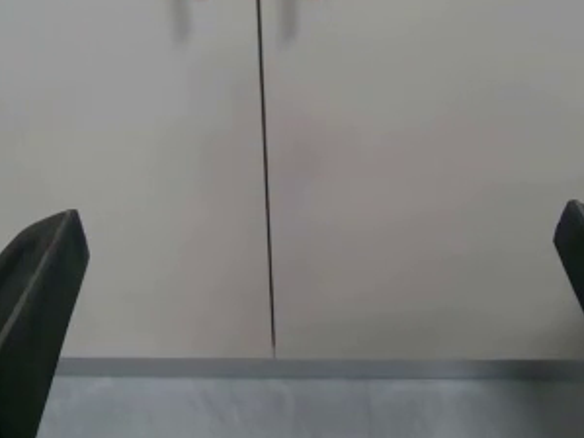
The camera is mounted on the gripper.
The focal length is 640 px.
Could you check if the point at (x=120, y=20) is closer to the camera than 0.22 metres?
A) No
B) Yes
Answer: A
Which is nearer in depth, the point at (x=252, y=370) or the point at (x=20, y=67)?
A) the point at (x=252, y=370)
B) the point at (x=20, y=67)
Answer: B
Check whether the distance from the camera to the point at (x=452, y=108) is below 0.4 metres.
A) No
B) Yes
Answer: A
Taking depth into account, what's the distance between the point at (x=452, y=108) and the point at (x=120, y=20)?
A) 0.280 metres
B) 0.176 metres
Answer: A
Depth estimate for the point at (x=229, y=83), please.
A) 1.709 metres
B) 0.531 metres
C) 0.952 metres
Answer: B
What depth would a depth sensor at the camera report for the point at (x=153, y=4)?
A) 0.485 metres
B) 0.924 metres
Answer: A
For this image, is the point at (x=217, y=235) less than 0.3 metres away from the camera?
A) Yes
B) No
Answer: B
